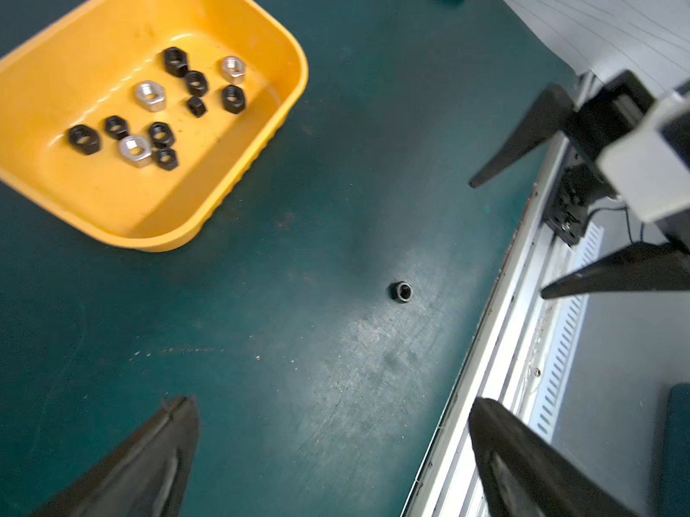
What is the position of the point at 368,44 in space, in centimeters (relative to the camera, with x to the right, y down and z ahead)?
(3.3, -28.2, 39.9)

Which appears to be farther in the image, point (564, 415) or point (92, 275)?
point (564, 415)

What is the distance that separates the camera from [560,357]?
403mm

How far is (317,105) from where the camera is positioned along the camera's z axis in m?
0.347

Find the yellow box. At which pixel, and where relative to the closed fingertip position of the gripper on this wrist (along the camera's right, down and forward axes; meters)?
[238,170], offset (-0.083, -0.115, 0.133)

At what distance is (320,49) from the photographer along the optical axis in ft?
1.204

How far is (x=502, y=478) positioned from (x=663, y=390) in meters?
0.594

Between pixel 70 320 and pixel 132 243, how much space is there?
9.6 cm

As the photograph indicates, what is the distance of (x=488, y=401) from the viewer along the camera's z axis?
9.1 cm

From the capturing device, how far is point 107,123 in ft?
0.819

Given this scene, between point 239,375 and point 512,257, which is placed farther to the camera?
point 512,257

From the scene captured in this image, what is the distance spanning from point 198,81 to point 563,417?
570 millimetres

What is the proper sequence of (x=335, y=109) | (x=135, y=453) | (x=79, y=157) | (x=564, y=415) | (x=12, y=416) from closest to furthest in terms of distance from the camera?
1. (x=135, y=453)
2. (x=12, y=416)
3. (x=79, y=157)
4. (x=335, y=109)
5. (x=564, y=415)

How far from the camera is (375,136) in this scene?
37.0 centimetres

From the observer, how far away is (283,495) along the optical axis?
0.831ft

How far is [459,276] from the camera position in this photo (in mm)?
374

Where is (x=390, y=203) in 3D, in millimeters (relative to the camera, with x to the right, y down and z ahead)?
(55, -63, 357)

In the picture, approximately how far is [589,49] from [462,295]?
1.942 feet
